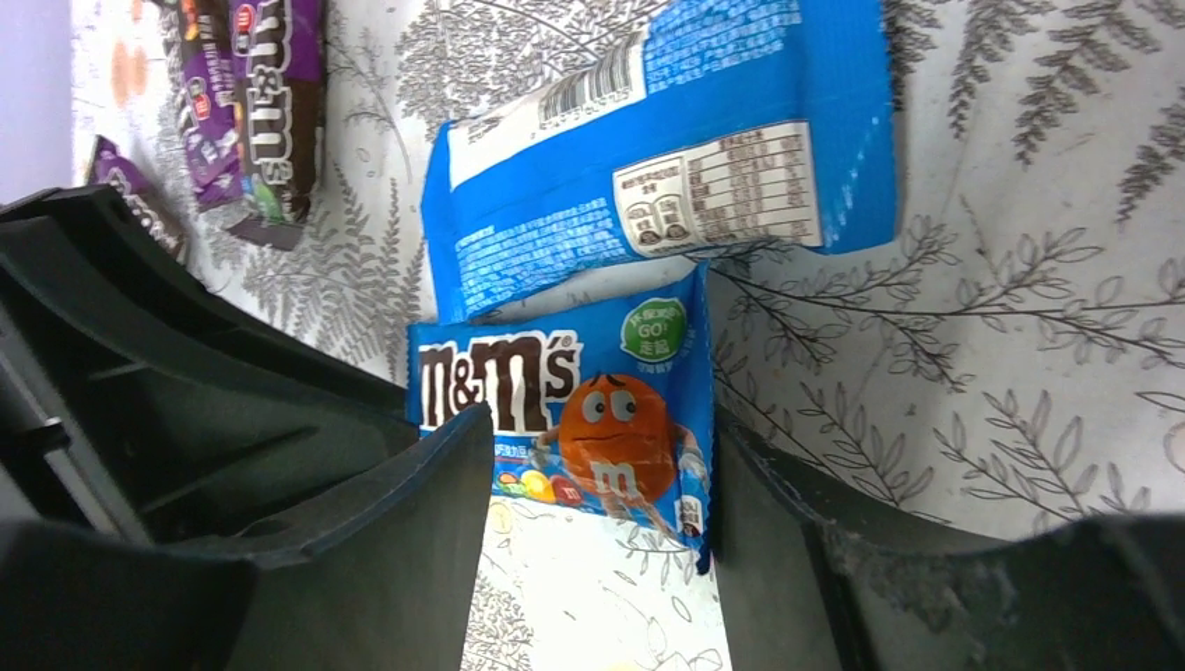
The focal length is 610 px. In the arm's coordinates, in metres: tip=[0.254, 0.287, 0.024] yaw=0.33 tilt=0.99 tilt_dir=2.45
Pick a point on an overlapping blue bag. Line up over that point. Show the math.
Overlapping blue bag: pixel (657, 168)
Where the gripper would land: (595, 416)
Offset right in the image: about 0.021 m
Offset up in the image: about 0.056 m
Image right, in the arm's axes = (cos(yaw), sin(yaw)) = (cos(0.33), sin(0.33)) = (0.946, 0.324)
Image up, in the arm's axes = (-sin(yaw), cos(yaw)) = (-0.324, 0.946)
Move = offset right * image right + offset up * image up = 0.021 * (0.946, 0.324) + 0.056 * (-0.324, 0.946) = (0.002, 0.060) m
Goal = tip + move = (0.254, 0.287) + (0.002, 0.060) = (0.256, 0.347) m
Length of the move = sqrt(0.002^2 + 0.060^2) = 0.060 m
Lined up before moving (within 0.02 m)? 0.060 >= 0.02, so no
